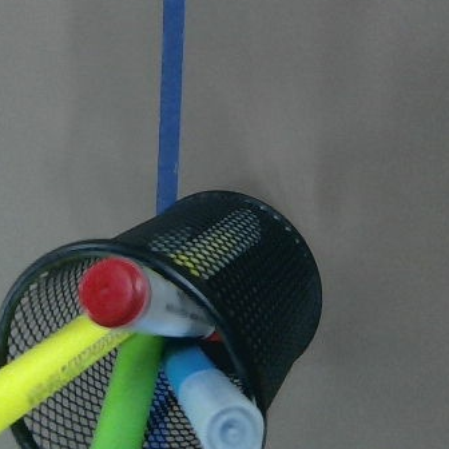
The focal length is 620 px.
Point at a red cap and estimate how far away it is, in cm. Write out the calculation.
Pixel: (115, 286)
Edges: (86, 309), (143, 274)
Size in the image = √((143 − 86)² + (309 − 274)²) = 67 px
Actual size ≈ 1.5 cm
Distance = focal length × actual size / size in the image = 620 × 1.5 / 67 = 13.9 cm
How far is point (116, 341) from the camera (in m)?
0.21
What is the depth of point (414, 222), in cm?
23.1
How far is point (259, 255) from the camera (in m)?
0.22
